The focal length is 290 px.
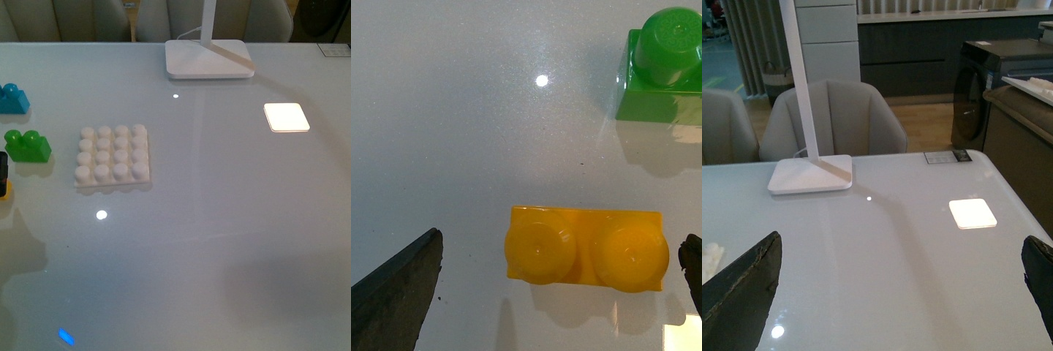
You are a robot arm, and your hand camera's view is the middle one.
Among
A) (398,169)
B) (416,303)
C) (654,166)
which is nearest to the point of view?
(416,303)

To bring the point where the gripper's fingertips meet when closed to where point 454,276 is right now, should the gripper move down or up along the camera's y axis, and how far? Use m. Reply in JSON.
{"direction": "down", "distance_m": 0.035}

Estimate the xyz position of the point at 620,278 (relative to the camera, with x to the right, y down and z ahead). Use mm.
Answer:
(31, 34, 95)

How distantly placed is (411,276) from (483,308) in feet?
0.307

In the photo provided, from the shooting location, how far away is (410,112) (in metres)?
0.190

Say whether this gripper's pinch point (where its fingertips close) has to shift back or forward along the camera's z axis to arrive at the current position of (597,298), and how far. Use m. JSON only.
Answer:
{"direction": "forward", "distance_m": 0.051}

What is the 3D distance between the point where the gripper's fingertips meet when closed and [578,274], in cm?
2.2

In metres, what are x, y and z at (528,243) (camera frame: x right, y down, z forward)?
(0.001, 0.024, 0.101)

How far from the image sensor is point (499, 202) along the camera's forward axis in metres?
0.170

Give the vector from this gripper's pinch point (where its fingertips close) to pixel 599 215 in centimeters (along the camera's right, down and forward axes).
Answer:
(1.7, -0.7, 1.2)

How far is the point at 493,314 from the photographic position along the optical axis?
0.159 m

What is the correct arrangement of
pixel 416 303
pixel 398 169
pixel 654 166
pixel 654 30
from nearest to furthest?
pixel 416 303
pixel 654 30
pixel 654 166
pixel 398 169

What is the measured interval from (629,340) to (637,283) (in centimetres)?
7.3

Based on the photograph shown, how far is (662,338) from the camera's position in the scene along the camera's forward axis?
0.470 ft

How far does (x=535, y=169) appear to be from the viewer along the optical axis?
0.557ft

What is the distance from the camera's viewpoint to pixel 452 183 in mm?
177

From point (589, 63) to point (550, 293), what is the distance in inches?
5.32

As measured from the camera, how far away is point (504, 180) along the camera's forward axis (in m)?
0.172

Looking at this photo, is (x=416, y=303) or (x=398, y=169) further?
(x=398, y=169)

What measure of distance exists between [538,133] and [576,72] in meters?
0.044

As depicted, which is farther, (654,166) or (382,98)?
(382,98)

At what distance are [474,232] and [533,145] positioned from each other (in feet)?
0.202

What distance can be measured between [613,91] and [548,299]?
12.4cm

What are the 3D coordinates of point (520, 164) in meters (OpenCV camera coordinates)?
(-0.004, -0.007, 0.172)

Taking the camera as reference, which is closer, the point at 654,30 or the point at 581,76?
the point at 654,30

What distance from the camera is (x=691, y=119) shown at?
150 mm

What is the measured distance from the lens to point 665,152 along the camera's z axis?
6.27 inches
